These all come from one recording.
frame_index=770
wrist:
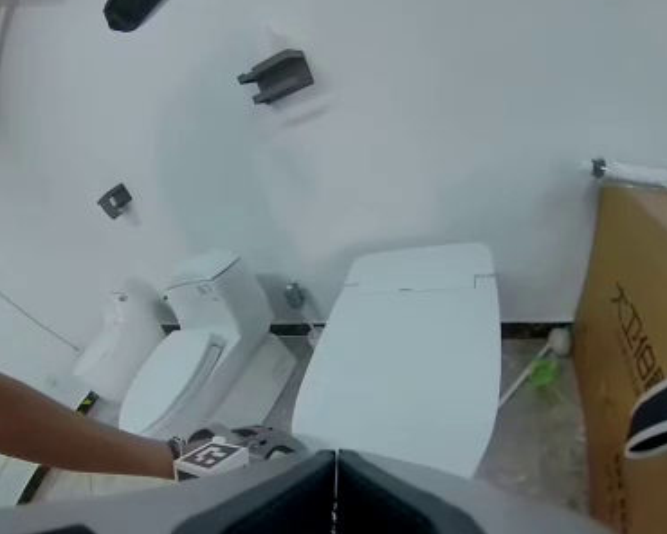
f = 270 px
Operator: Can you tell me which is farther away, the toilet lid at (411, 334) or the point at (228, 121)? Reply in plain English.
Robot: Out of the toilet lid at (411, 334) and the point at (228, 121), the one further from the camera is the point at (228, 121).
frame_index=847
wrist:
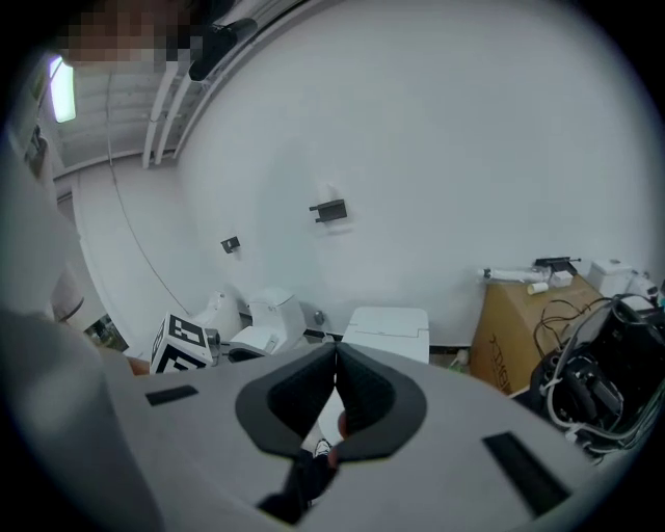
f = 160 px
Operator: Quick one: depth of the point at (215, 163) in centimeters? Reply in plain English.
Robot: The point at (215, 163) appears at a camera distance of 107.1cm.
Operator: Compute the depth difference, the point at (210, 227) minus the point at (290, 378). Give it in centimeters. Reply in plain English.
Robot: The difference in camera distance, the point at (210, 227) minus the point at (290, 378), is 142.8cm.
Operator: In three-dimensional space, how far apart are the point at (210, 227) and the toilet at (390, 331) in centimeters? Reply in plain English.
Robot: Between the point at (210, 227) and the toilet at (390, 331), the distance is 203.5cm.
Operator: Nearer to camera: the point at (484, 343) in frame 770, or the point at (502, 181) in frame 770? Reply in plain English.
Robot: In the comparison between the point at (484, 343) in frame 770 and the point at (502, 181) in frame 770, the closer to the camera is the point at (484, 343) in frame 770.
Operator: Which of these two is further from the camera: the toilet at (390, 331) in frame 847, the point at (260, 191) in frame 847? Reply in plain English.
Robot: Between the toilet at (390, 331) in frame 847 and the point at (260, 191) in frame 847, the object deeper in the scene is the point at (260, 191) in frame 847.
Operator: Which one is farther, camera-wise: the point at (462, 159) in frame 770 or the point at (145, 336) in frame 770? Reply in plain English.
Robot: Ranking the point at (462, 159) in frame 770 and the point at (145, 336) in frame 770 by depth, the farther comes out as the point at (145, 336) in frame 770.
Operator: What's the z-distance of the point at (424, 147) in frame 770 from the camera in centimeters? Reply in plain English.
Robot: The distance between the lens and the point at (424, 147) in frame 770 is 71.8cm.
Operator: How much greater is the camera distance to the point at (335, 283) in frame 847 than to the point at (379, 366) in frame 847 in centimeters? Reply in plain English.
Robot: With the point at (379, 366) in frame 847 set to zero depth, the point at (335, 283) in frame 847 sits at 97.6cm.
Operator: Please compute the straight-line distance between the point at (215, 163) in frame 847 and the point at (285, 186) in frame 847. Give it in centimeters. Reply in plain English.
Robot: Going straight from the point at (215, 163) in frame 847 to the point at (285, 186) in frame 847 covers 91.7cm.
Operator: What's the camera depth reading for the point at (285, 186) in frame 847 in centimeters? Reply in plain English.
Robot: The point at (285, 186) in frame 847 has a depth from the camera of 90.0cm.
